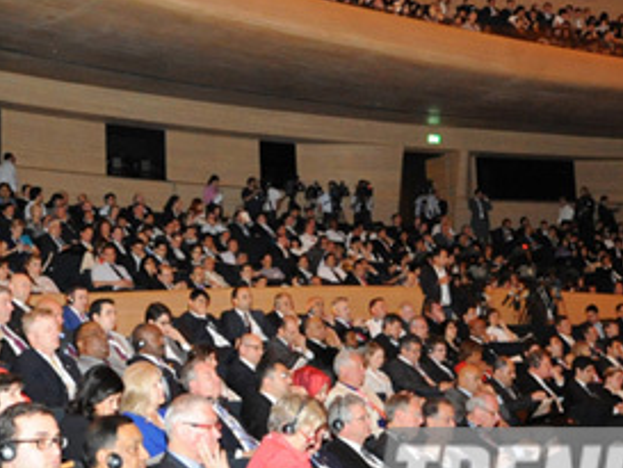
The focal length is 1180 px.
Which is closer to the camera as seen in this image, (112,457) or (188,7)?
(112,457)

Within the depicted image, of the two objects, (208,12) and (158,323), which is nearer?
(158,323)

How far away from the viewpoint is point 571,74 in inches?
542

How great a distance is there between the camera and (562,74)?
13732 mm

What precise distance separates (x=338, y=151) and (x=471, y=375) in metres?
8.61

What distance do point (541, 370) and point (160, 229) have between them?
158 inches

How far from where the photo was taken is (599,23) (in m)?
15.2

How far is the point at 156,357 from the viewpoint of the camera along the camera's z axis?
18.4 ft

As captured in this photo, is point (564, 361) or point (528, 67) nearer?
point (564, 361)

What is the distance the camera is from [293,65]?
1238 centimetres

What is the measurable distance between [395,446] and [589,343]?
5146mm

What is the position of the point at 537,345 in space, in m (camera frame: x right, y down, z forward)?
(1.67, 0.83, 8.72)

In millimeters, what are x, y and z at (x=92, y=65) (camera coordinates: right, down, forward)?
(-2235, -1721, 12000)

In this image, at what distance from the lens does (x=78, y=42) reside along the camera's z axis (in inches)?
441

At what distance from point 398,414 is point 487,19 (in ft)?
33.6

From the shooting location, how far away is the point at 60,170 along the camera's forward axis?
506 inches

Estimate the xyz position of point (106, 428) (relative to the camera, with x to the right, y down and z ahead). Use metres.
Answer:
(-0.51, 0.49, 2.92)

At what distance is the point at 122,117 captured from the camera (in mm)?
13088

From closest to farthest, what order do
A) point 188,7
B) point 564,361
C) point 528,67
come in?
point 564,361 → point 188,7 → point 528,67

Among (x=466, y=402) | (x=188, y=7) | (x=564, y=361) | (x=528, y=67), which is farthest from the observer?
(x=528, y=67)

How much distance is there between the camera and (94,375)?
356 centimetres

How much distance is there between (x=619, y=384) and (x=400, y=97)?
6.63 meters

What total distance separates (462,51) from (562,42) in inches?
67.2
